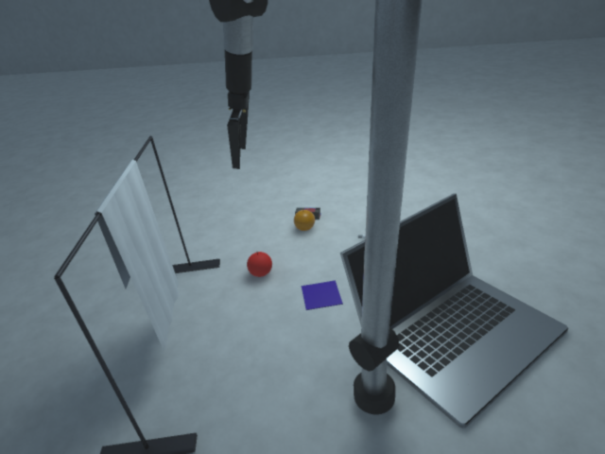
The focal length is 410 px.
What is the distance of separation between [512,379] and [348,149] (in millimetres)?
1188

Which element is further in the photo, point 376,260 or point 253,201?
point 253,201

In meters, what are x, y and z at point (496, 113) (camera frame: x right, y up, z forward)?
(0.923, 0.541, 1.944)

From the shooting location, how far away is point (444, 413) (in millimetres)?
689

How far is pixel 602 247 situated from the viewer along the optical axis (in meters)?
1.025

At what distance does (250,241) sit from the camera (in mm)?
1206

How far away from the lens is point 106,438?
716 millimetres

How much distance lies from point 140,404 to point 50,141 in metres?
2.026

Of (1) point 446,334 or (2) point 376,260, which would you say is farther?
(1) point 446,334

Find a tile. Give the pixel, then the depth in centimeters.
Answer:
(321, 295), 97.2 centimeters

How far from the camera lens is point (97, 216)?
0.612 m

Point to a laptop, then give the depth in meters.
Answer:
(453,317), 0.860 meters

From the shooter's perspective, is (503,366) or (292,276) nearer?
(503,366)

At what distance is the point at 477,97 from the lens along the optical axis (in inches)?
85.60

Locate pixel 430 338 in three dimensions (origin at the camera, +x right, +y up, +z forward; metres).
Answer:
(0.256, -0.222, 0.818)

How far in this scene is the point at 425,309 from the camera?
0.886 metres

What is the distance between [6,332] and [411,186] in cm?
122.2

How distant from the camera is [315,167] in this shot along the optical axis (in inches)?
63.43

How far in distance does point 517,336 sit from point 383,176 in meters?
0.544
